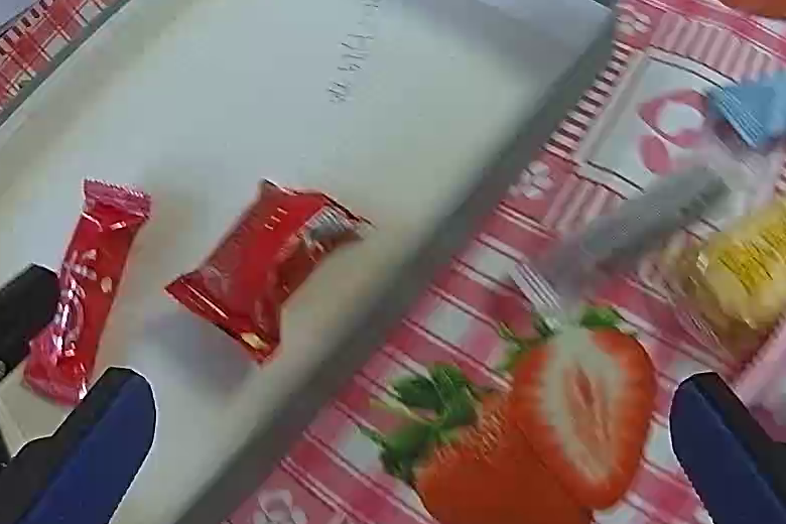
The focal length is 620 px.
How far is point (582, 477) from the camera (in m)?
0.170
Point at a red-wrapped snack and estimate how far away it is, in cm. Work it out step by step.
Pixel: (287, 231)
Edges: (216, 325), (317, 191)
Size in the image = sqrt((317 - 216)^2 + (325 - 191)^2) = 168 px
Physical size: about 5.6 cm
Distance = focal length * physical size / size in the image = 620 * 5.6 / 168 = 20.7 cm
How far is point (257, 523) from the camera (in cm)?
18.0
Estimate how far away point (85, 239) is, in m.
0.219
